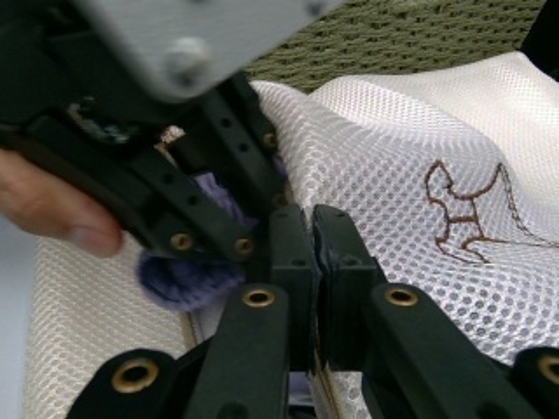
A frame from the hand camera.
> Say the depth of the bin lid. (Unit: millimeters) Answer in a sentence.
I don't see the bin lid anywhere in the frame.
